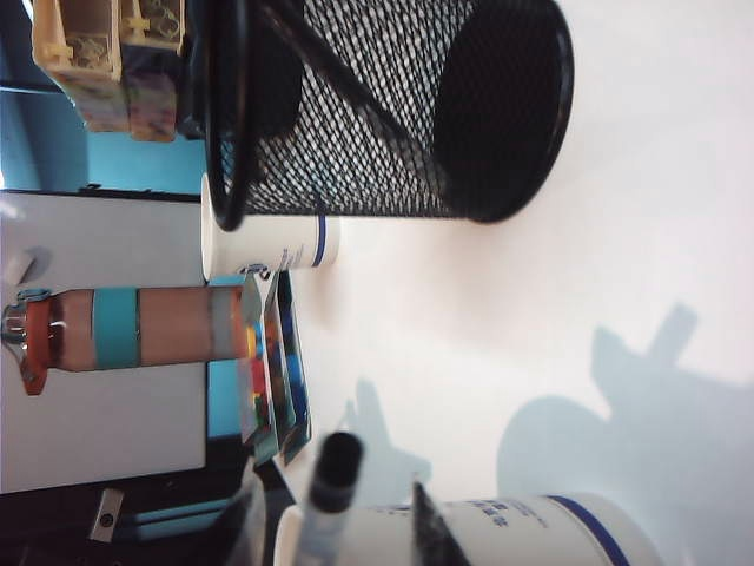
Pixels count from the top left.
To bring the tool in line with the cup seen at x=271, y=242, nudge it left.
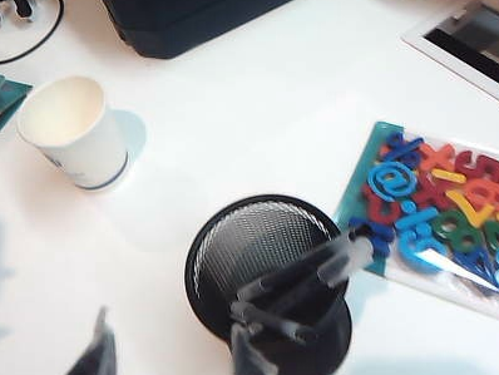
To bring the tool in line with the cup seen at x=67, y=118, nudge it left.
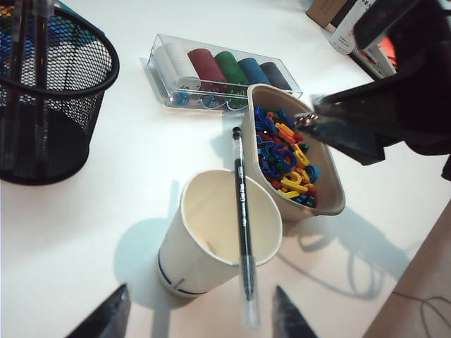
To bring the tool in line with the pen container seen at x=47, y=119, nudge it left.
